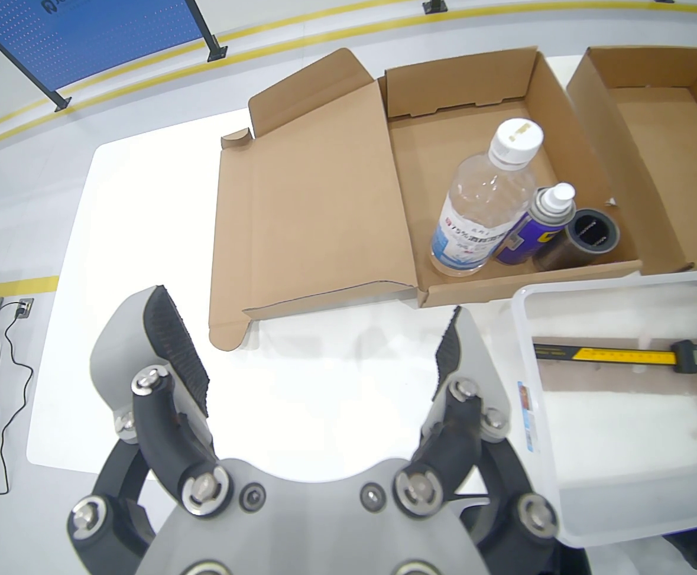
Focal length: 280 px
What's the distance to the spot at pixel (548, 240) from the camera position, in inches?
12.4
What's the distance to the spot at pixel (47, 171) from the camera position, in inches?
65.3
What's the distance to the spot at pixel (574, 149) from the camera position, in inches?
13.7
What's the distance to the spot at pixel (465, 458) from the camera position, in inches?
2.8
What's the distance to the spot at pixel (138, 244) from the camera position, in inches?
16.9
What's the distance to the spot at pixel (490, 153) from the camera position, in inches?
8.4
